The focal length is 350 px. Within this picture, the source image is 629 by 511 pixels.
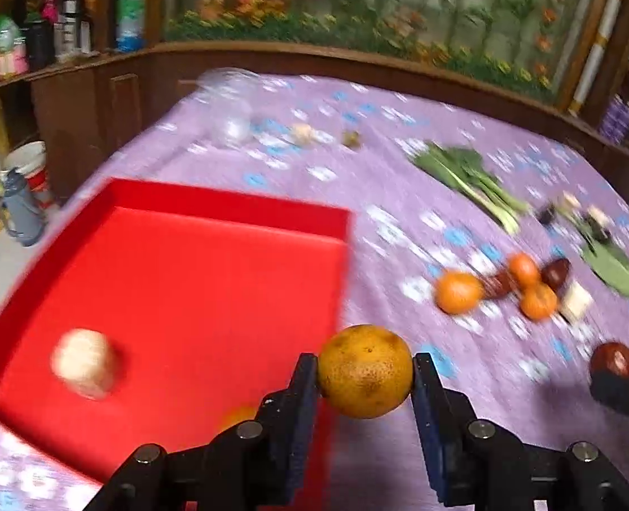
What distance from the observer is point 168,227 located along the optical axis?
0.937 feet

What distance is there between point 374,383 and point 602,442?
8.67 inches

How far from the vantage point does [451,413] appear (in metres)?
0.079

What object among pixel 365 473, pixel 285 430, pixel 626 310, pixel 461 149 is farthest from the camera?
pixel 461 149

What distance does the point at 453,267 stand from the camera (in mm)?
283

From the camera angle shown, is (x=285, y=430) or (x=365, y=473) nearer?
(x=285, y=430)

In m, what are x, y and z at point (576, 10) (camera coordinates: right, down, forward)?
(1.073, -1.111, 0.893)

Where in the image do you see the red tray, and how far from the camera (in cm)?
(232, 220), 29.4 cm

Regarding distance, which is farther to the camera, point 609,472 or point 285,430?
point 285,430

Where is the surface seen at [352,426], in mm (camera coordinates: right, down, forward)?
(19, 96, 176)

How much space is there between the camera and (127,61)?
3.580 feet

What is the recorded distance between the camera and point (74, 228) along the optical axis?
0.244 m

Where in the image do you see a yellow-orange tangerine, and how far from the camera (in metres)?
[365, 370], 0.096 metres

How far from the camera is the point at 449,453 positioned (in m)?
0.066

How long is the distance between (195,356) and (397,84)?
1295 mm

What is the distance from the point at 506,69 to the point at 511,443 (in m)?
1.570

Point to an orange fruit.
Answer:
[237,417]

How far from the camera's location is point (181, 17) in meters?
1.105

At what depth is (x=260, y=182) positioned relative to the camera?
0.353 m

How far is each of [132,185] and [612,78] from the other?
6.102ft
